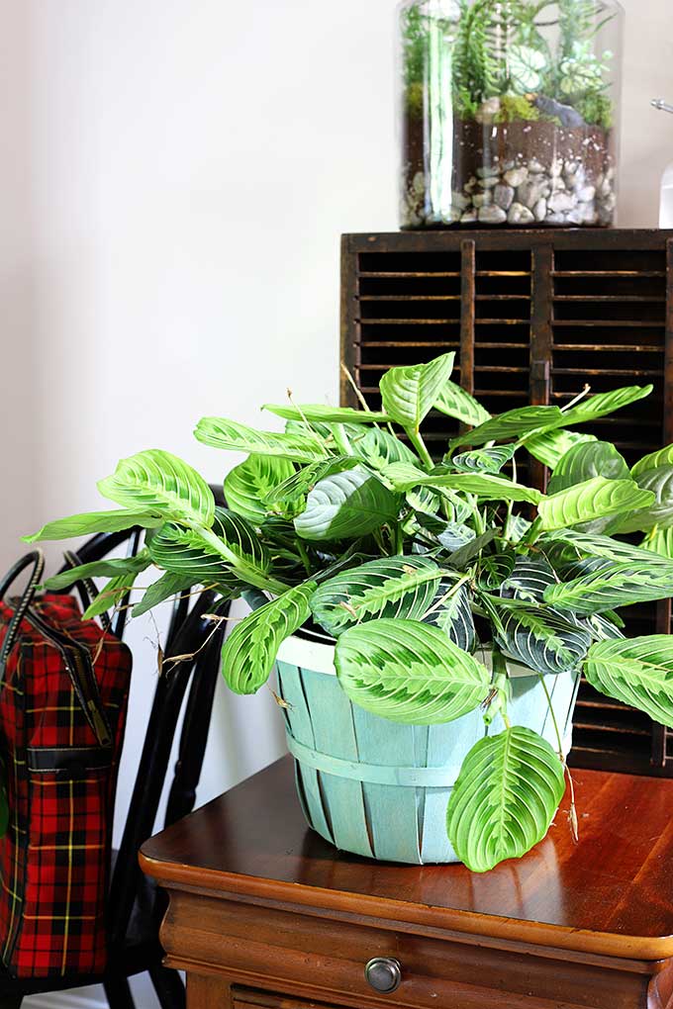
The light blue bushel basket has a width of 0.25 meters.
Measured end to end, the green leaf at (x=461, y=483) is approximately 0.13 meters.
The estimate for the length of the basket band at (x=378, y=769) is 0.24 meters.
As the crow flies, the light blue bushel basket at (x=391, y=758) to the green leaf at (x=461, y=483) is 0.26 meters.
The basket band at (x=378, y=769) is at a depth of 1.45 meters.
